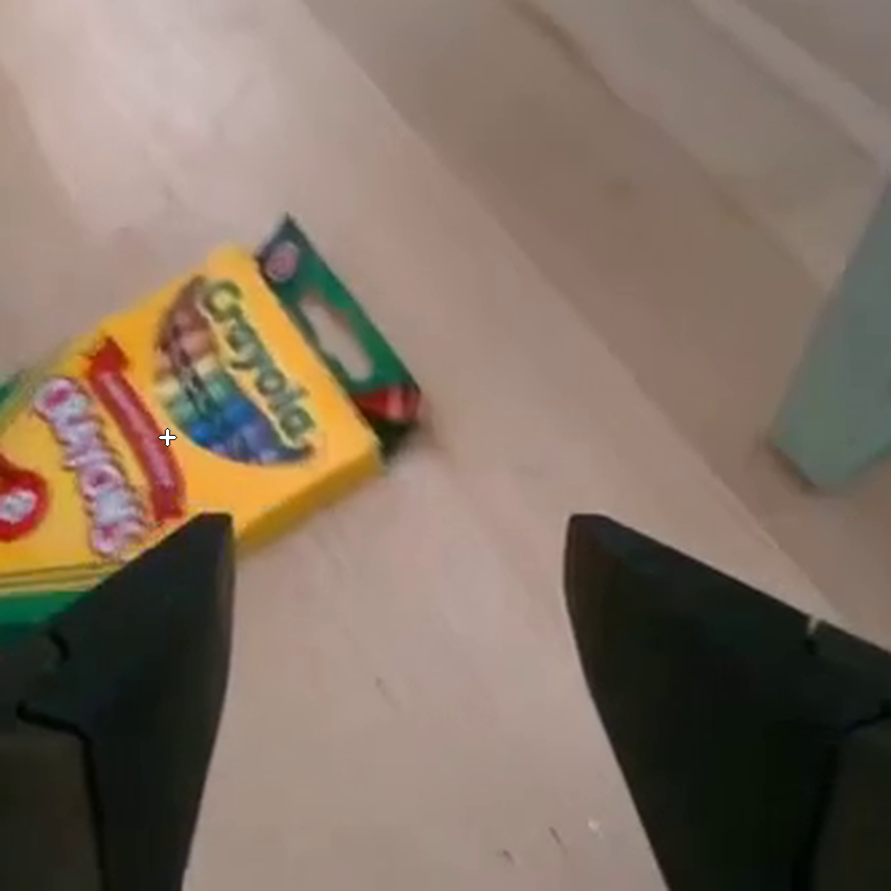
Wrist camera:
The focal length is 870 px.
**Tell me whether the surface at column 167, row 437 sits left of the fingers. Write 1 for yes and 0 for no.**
1

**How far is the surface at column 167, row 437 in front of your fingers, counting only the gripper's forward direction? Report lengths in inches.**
Approx. 3.6 in.

